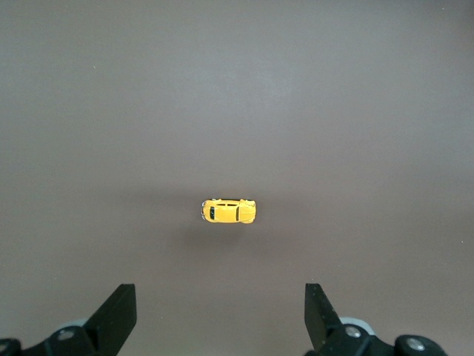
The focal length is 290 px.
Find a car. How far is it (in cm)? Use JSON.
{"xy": [229, 211], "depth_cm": 56.2}
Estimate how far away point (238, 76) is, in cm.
54.9
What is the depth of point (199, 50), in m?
0.538
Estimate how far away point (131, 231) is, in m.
0.599
